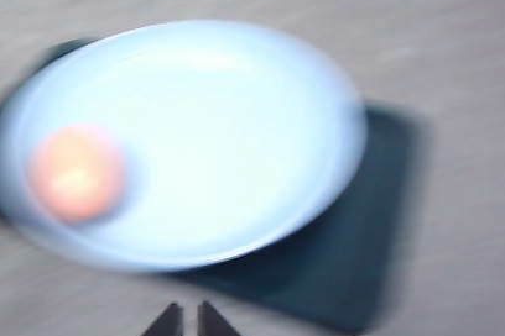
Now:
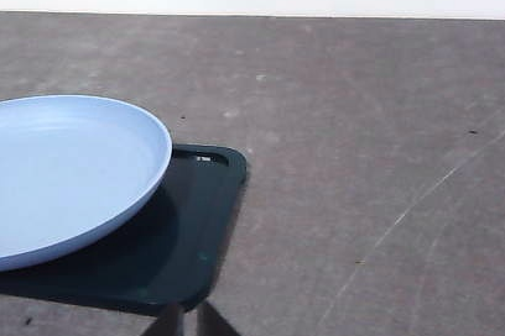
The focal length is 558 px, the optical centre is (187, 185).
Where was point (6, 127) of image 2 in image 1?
[153, 58]
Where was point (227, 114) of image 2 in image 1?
[397, 51]
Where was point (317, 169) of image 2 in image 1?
out of view
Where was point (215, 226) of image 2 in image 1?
[398, 225]
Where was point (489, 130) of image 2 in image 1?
out of view
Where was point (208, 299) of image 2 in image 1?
[391, 319]
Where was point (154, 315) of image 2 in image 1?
[333, 332]
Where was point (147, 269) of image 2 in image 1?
[324, 273]
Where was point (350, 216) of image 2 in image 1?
out of view
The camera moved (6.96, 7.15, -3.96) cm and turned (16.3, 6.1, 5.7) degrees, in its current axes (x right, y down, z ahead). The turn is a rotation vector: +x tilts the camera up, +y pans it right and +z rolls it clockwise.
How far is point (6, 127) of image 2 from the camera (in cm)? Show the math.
Match in image 1: (153, 58)
Lens distortion: small
Corrected for the turn = (153, 58) rotated by (-16.3, -6.1, -5.7) degrees = (89, 225)
Parallax in y = 225 - 127 = 98 px
Pixels from centre = 225 - 185 = 40 px
Depth = (focal length × move down - pixels from centre × move ahead) / parallax = (558 × 7.15 - 40 × (-3.96)) / 98 = (3989.7 - (-158.4)) / 98 = 4148.1 / 98 = 42.3 cm
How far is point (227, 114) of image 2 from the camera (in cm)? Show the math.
Match in image 1: (397, 51)
Lens distortion: small
Corrected for the turn = (397, 51) rotated by (-16.3, -6.1, -5.7) degrees = (320, 198)
Parallax in x = 320 - 227 = 93 px
Pixels from centre = 320 - 187 = 133 px
Depth = (focal length × move right - pixels from centre × move ahead) / parallax = (558 × 6.96 - 133 × (-3.96)) / 93 = (3883.68 - (-526.68)) / 93 = 4410.36 / 93 = 47.4 cm
